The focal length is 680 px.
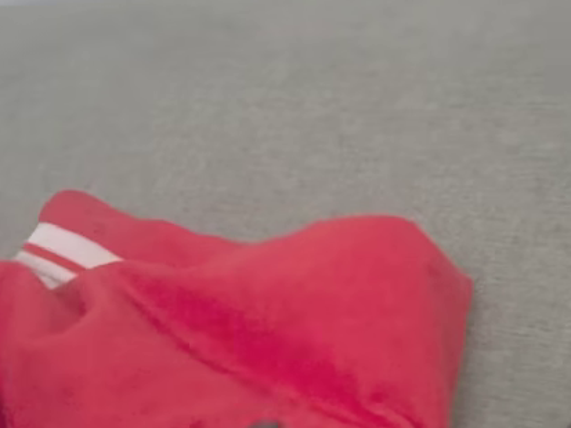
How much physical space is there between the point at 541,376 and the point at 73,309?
139 millimetres

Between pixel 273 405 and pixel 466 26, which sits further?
pixel 466 26

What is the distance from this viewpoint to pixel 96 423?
168 millimetres

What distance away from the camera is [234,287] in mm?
191

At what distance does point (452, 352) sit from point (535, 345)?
2.8 centimetres

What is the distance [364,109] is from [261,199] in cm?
6.1

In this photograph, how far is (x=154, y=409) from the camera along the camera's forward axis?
0.167 m

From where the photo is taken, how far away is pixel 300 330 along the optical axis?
0.178 metres

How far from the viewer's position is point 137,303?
19.9 cm

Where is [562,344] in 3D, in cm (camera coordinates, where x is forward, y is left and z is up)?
(18.9, -8.2, -3.8)

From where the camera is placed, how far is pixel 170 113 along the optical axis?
0.367 m

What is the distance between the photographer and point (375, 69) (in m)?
0.322

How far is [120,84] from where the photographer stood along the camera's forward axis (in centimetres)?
41.5

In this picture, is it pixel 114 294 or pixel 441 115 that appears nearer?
pixel 114 294

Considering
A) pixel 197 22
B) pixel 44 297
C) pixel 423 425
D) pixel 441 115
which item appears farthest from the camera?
pixel 197 22

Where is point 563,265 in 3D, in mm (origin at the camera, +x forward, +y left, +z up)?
(206, -88, -16)

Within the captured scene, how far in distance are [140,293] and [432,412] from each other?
0.296 feet

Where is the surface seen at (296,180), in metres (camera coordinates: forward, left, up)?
(0.287, -0.005, 0.013)

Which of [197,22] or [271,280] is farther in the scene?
[197,22]

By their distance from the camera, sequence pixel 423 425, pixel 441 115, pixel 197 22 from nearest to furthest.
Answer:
pixel 423 425, pixel 441 115, pixel 197 22

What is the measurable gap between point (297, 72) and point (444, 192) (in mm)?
125

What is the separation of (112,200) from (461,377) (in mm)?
196

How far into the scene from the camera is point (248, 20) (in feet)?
1.350
